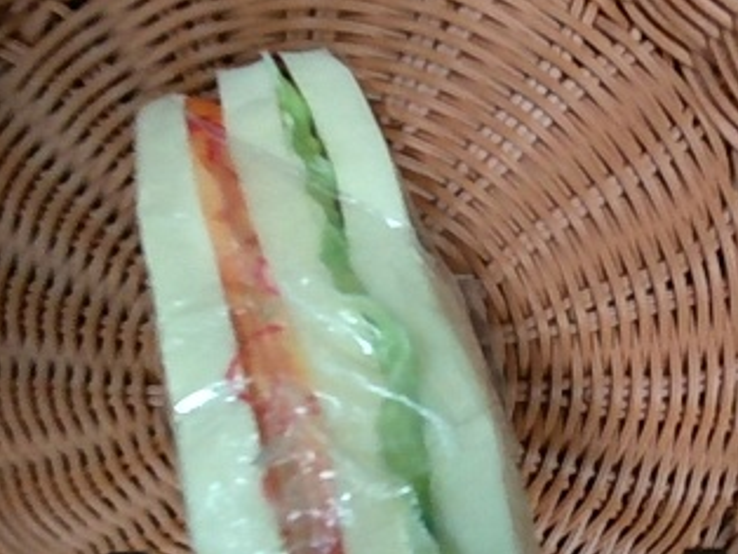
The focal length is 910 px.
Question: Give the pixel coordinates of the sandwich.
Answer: 334,468

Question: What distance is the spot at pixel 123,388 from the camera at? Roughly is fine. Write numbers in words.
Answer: Two hundred forty-four millimetres.

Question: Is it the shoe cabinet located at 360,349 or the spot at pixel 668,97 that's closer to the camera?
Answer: Not visible.

